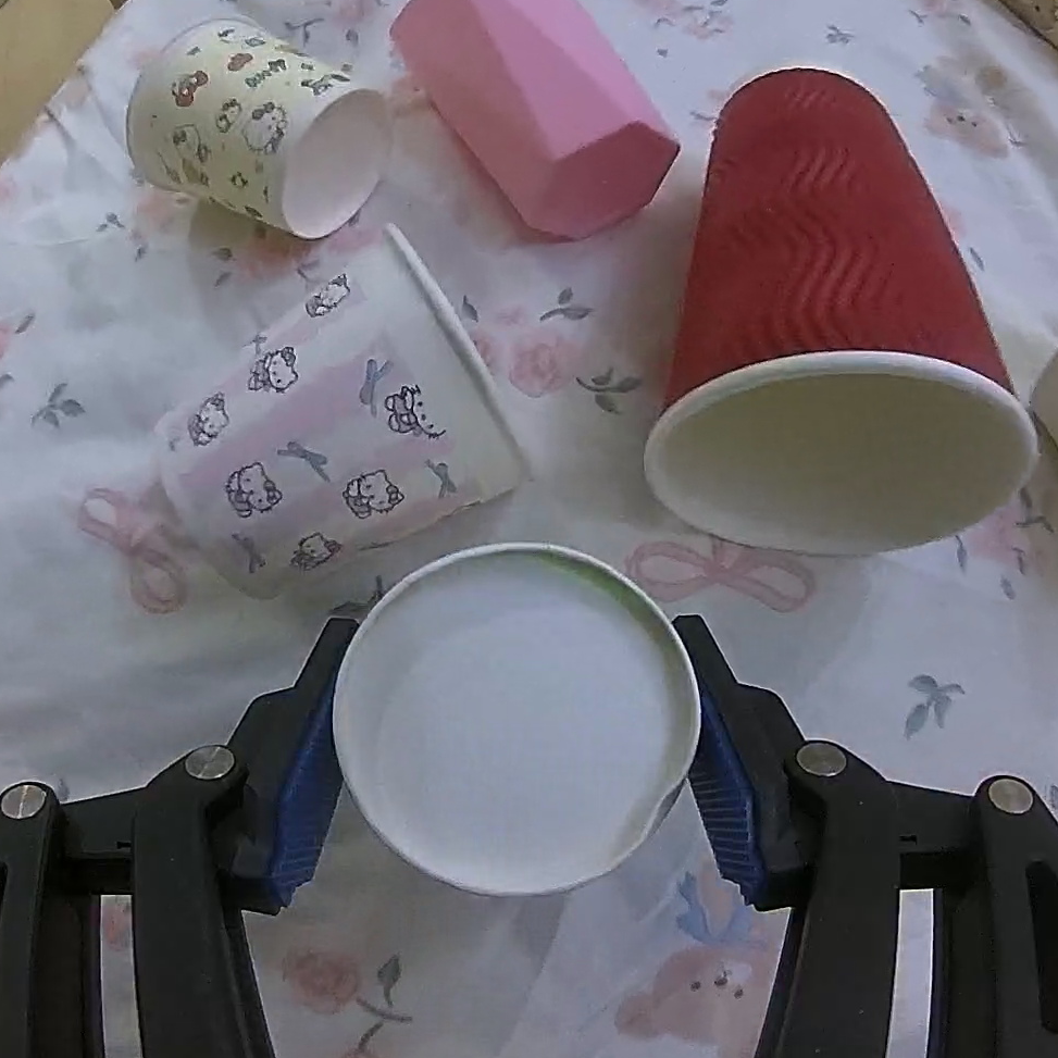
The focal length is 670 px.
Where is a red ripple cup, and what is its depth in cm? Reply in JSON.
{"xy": [824, 284], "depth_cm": 11.1}
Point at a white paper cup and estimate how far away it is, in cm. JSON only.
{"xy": [514, 719], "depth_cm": 8.6}
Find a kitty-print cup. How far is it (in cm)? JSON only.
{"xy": [324, 436], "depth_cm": 12.5}
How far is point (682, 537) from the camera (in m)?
0.170
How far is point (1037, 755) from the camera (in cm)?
13.7
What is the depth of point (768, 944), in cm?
12.7
